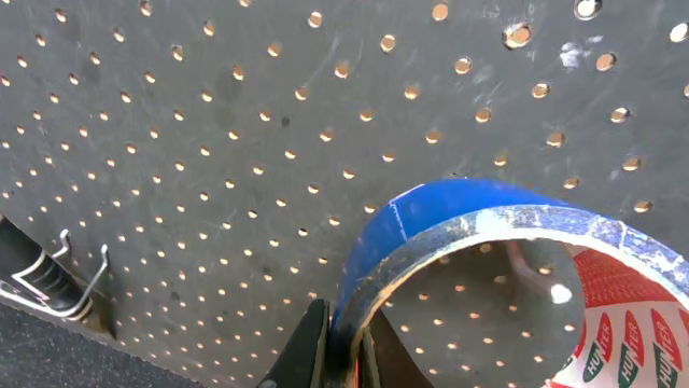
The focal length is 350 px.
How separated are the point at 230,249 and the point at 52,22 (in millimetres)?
131

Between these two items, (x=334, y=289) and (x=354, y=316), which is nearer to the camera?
(x=354, y=316)

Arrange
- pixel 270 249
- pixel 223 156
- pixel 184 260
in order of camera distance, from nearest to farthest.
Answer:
1. pixel 223 156
2. pixel 270 249
3. pixel 184 260

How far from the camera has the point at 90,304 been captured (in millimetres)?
218

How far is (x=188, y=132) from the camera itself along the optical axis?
0.163 m

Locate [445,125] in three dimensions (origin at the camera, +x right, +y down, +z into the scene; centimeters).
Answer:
(4.0, -2.8, 13.8)

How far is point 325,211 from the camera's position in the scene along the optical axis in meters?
0.166

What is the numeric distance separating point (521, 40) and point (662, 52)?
4.3 cm

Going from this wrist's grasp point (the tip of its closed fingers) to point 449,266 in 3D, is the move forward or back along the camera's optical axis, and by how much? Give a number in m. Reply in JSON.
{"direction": "forward", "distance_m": 0.062}

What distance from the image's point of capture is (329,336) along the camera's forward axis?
88 millimetres

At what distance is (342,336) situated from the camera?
3.28 inches

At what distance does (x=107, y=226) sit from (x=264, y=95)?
136 mm

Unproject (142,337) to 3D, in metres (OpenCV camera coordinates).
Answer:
(-0.154, 0.108, 0.270)

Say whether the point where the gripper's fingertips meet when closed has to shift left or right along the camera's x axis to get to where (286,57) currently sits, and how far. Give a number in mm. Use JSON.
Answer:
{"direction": "left", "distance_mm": 22}

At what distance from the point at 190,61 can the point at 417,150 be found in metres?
0.103

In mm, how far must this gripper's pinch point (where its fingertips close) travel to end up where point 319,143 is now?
77

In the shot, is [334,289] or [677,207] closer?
[677,207]

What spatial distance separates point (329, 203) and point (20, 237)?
148 millimetres

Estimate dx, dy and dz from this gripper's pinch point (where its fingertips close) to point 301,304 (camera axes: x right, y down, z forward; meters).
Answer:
(-0.024, 0.031, 0.103)

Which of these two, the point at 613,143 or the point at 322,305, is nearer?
the point at 322,305

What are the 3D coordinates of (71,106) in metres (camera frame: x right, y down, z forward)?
(-0.133, -0.045, 0.172)

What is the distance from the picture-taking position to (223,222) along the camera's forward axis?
0.184m

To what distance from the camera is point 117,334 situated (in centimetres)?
27.6

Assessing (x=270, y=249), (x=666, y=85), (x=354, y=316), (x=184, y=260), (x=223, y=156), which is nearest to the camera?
(x=354, y=316)

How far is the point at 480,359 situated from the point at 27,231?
0.293 meters

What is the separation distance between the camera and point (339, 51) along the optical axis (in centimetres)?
13.4

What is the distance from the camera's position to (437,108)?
13.6 centimetres
